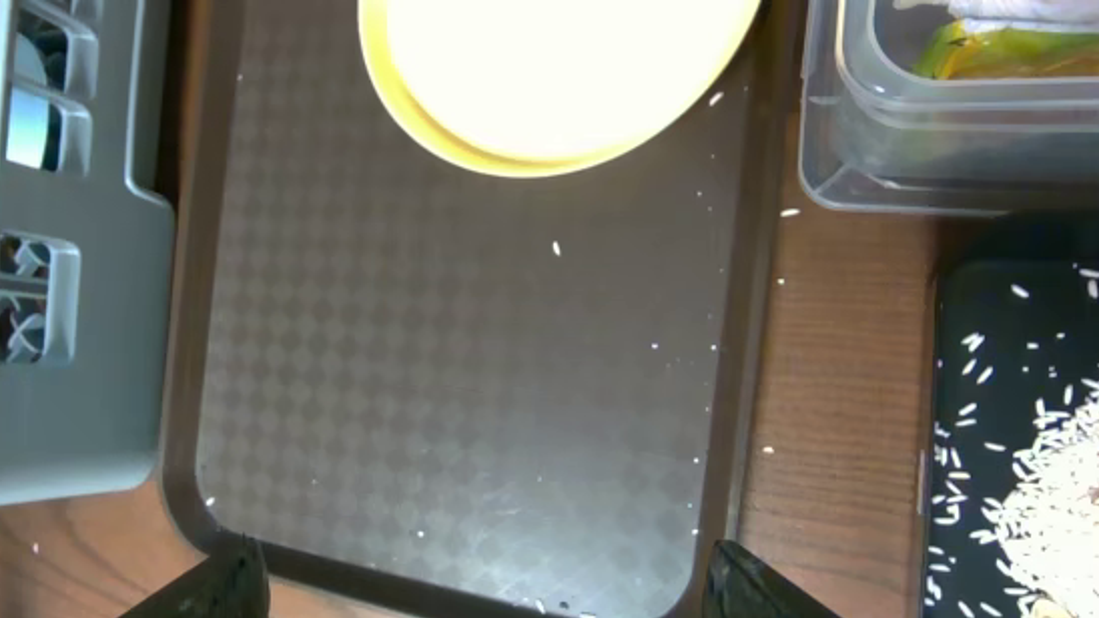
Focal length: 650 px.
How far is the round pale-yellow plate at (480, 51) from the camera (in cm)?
29.8
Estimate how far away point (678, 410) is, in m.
0.281
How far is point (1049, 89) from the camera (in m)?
0.155
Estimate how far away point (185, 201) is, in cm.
37.3
